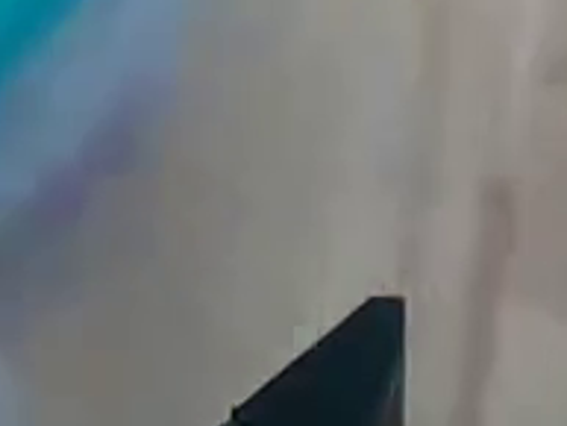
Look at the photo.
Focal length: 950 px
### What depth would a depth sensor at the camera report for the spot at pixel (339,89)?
17.7 cm.

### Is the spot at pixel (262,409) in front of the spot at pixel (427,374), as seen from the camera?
Yes.

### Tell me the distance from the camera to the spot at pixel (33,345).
14.6 cm.

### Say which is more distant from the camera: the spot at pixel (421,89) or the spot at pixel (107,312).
The spot at pixel (421,89).

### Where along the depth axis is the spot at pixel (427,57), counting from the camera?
18.1 cm.

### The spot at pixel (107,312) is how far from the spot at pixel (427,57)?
7.7 cm.

